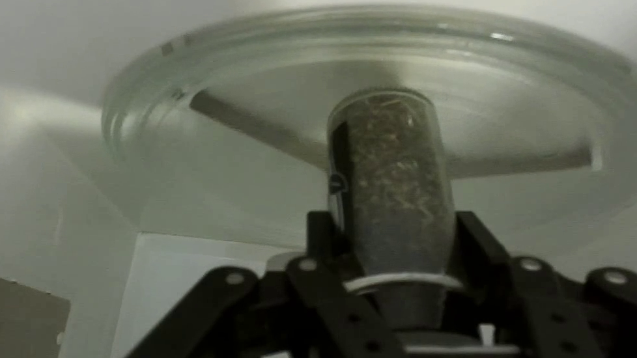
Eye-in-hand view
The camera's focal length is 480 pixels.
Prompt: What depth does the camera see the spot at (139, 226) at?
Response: I'd estimate 39.6 centimeters.

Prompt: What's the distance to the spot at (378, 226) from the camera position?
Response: Approximately 15.0 centimeters.

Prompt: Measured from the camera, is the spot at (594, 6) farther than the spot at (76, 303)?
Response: no

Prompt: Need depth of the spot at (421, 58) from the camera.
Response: Somewhere near 17.2 centimeters.

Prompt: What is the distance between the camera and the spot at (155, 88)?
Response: Close to 19.7 centimeters.

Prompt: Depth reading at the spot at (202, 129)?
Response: Looks like 23.1 centimeters.

